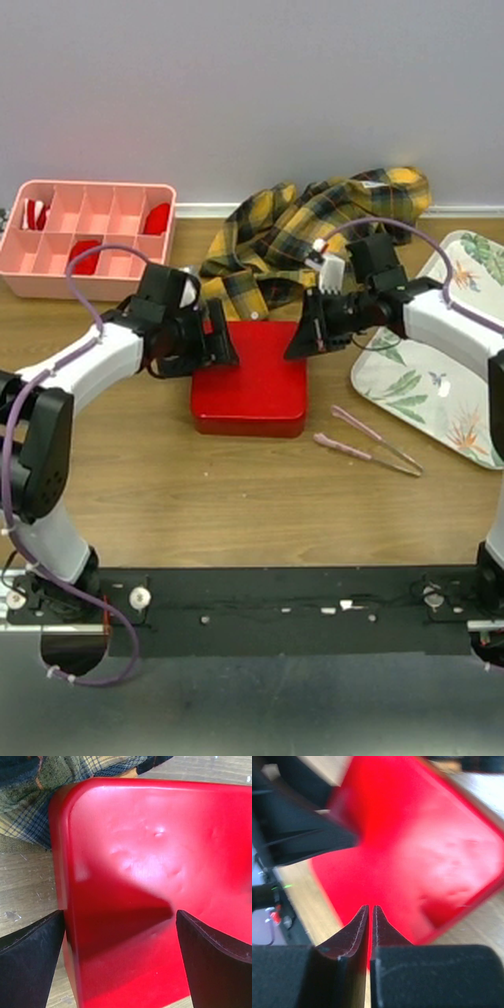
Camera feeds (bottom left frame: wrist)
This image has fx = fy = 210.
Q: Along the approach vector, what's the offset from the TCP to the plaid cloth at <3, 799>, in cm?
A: 2.6 cm
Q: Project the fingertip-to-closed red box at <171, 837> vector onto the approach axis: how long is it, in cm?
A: 2.1 cm
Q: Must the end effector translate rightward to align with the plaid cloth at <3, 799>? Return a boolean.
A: False
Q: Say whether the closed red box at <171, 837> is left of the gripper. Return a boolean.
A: False
